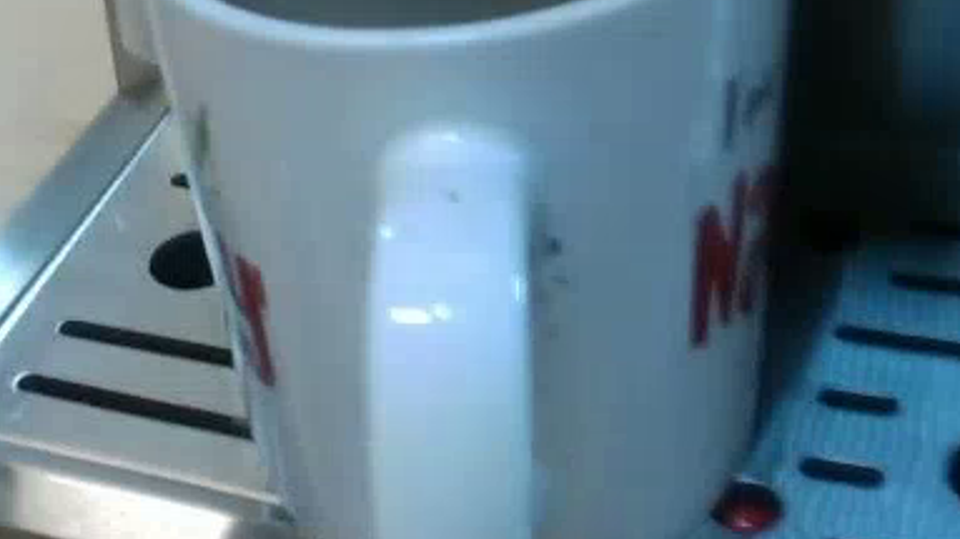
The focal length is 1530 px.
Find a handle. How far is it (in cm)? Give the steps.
Location: (447, 292)
Edge pixels: (369, 432), (530, 432)
Apparent size = 530 - 369 = 161 px
Physical size: about 1.7 cm
Distance from the camera = focal length * physical size / apparent size = 1530 * 1.7 / 161 = 16.2 cm
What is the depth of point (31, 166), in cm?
43.3
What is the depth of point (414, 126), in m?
0.171
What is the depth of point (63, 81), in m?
0.464
